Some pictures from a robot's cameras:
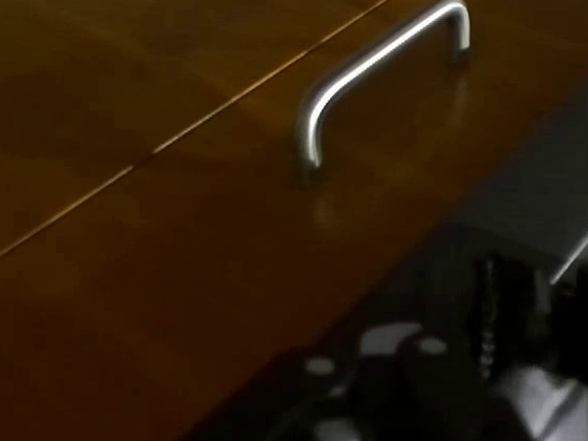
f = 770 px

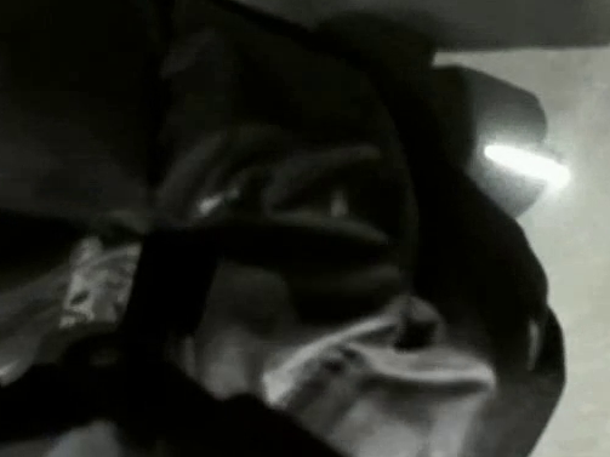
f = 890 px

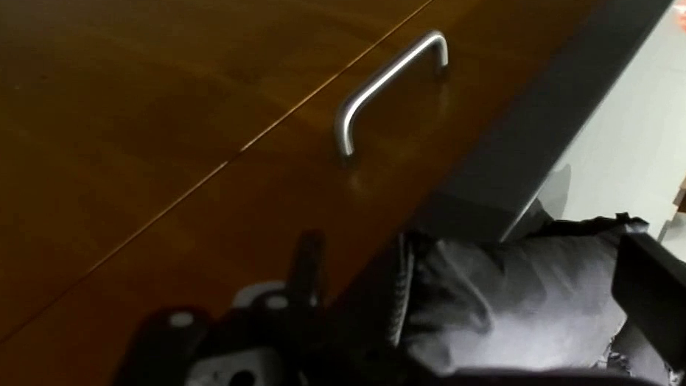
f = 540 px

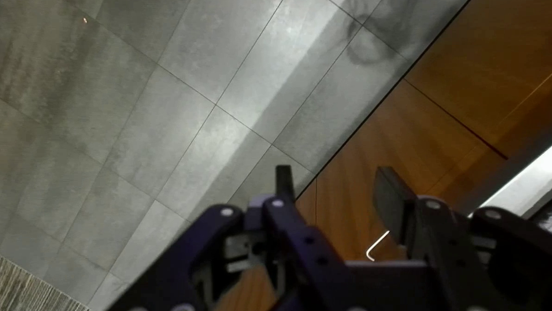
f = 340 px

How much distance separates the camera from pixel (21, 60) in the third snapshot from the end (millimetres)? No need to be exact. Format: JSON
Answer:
{"result_mm": 137}
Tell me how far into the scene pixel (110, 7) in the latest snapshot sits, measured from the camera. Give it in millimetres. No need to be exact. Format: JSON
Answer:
{"result_mm": 1481}
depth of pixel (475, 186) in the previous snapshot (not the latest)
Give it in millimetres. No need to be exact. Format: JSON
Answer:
{"result_mm": 232}
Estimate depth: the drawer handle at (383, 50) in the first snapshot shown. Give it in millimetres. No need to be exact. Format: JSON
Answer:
{"result_mm": 269}
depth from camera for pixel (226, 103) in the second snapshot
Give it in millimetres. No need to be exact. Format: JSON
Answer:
{"result_mm": 148}
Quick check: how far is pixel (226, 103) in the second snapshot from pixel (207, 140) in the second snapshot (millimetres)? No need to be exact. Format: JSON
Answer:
{"result_mm": 7}
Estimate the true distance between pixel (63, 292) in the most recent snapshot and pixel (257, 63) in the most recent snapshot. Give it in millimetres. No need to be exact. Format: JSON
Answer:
{"result_mm": 1930}
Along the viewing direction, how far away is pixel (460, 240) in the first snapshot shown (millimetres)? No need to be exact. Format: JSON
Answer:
{"result_mm": 217}
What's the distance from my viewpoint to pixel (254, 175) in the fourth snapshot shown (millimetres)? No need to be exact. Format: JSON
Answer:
{"result_mm": 1695}
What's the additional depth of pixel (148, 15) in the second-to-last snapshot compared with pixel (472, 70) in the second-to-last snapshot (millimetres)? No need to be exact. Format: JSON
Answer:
{"result_mm": 147}
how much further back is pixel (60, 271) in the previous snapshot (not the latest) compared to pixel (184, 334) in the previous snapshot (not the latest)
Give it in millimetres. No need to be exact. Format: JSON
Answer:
{"result_mm": 162}
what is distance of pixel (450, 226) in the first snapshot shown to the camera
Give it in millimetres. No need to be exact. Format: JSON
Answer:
{"result_mm": 222}
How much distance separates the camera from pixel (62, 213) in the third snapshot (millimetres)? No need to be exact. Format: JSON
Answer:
{"result_mm": 299}
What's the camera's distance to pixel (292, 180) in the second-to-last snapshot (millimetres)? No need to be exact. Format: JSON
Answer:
{"result_mm": 284}
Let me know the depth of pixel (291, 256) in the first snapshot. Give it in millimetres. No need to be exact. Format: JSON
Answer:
{"result_mm": 249}
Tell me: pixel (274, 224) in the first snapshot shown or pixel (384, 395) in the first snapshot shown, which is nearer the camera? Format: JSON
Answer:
{"result": "pixel (384, 395) in the first snapshot shown"}
